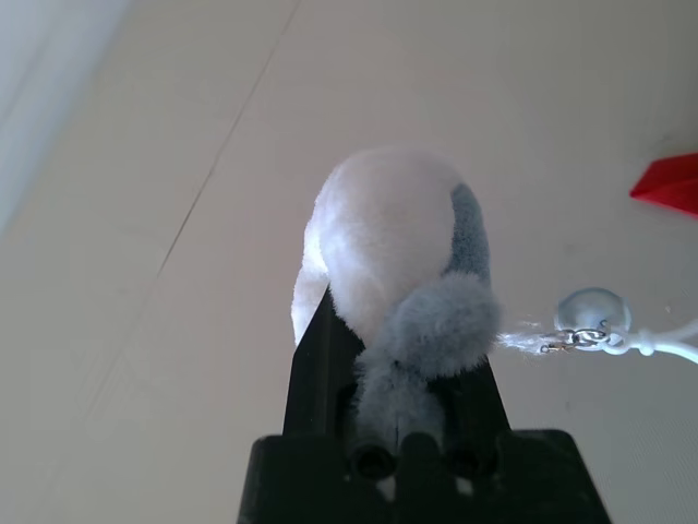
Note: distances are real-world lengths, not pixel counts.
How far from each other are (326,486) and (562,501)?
0.031 meters

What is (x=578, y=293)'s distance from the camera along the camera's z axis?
0.610 feet

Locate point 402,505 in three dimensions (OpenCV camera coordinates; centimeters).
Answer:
(0.7, 3.1, 5.6)

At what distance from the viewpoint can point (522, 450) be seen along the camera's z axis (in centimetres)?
6.2

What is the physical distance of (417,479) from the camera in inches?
2.34

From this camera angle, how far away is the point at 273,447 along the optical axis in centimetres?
6.4

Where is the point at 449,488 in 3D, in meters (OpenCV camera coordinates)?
(0.013, 0.030, 0.058)

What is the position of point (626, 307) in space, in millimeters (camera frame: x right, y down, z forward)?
(112, 17, 174)

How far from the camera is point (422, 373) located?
0.085 metres

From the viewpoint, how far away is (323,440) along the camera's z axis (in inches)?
2.57

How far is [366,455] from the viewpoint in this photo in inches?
2.59

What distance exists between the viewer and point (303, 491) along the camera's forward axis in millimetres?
59

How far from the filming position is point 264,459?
6.2 centimetres

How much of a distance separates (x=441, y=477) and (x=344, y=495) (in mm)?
14

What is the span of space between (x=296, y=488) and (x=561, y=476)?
0.117 feet
